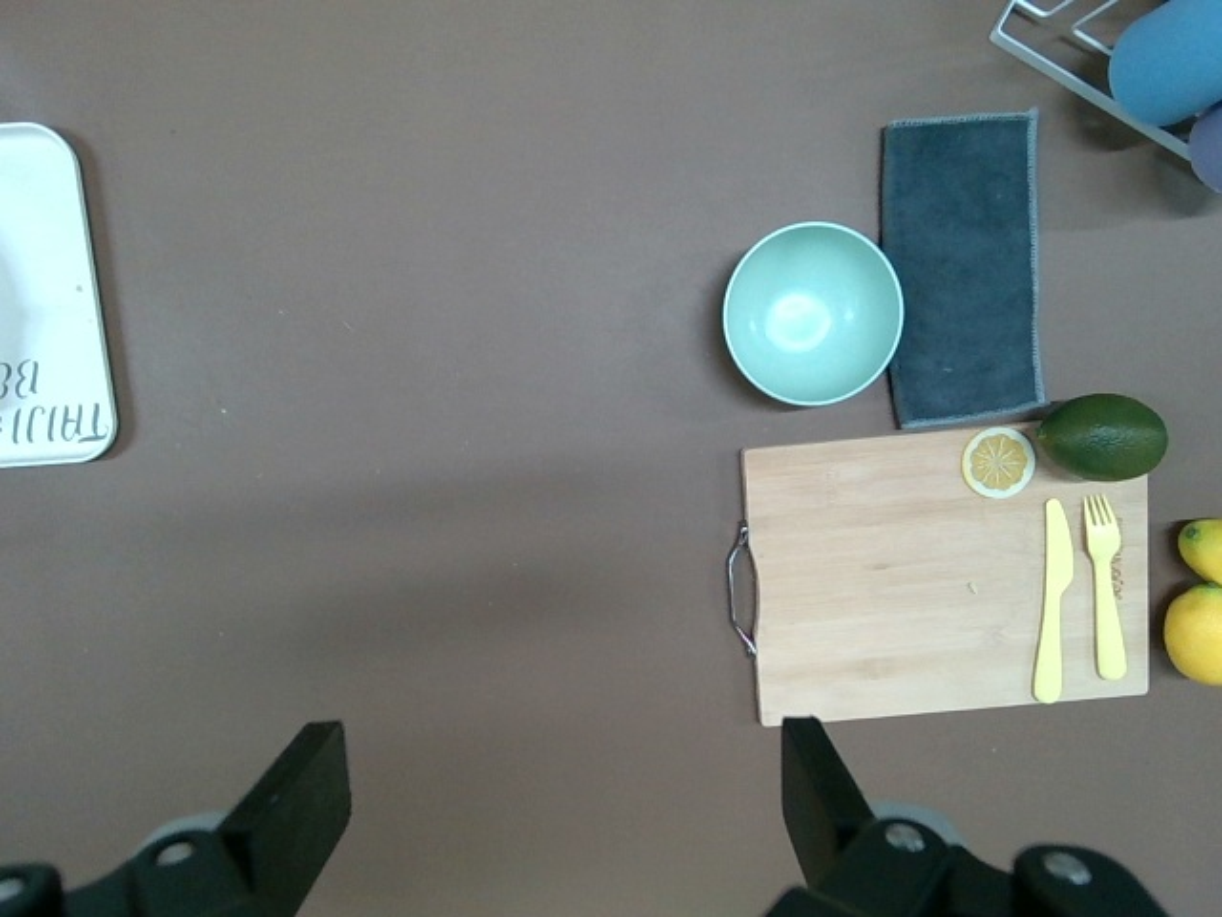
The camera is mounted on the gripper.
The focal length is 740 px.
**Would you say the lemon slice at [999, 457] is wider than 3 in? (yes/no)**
no

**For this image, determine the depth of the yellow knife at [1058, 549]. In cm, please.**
Maybe 60.2 cm.

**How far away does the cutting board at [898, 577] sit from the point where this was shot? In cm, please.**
Close to 60.6 cm.

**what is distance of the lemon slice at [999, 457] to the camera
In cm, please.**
Approximately 59.2 cm.

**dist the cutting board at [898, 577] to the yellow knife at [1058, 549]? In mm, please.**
The distance is about 133 mm.

